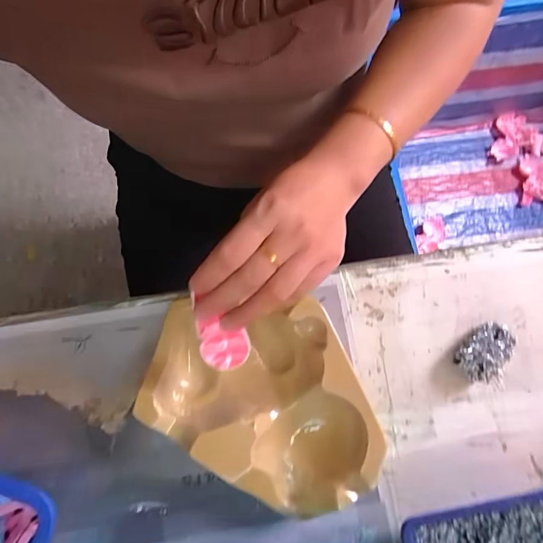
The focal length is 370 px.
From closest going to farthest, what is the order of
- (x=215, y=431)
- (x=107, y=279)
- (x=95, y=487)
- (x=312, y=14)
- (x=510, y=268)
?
(x=312, y=14), (x=215, y=431), (x=95, y=487), (x=510, y=268), (x=107, y=279)

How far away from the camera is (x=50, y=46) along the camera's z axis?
0.679ft

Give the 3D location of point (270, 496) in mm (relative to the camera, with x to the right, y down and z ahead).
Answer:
(-1, 169, 280)

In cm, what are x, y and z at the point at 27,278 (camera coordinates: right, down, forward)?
(-69.1, 2.0, 105.5)

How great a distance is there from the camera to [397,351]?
0.338 meters

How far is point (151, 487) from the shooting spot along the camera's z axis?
0.305m

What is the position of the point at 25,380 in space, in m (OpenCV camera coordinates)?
(-0.216, 0.095, 0.326)

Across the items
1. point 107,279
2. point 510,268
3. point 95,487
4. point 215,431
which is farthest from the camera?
point 107,279

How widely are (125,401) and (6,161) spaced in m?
1.131

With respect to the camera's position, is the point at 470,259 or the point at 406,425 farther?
the point at 470,259

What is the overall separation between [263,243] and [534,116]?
4.469 feet

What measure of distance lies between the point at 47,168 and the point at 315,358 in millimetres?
1144

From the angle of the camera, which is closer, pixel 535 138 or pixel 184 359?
pixel 184 359

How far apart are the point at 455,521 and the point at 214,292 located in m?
0.267

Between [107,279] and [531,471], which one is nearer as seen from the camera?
[531,471]

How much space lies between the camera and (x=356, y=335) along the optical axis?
13.46 inches

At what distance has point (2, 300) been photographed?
40.56 inches

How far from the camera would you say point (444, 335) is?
0.342 metres

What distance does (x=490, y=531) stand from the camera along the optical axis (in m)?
0.289

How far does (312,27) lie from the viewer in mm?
228

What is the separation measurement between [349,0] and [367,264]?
0.211 metres

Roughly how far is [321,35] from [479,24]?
6.10 inches

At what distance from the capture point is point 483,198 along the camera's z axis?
1102 mm
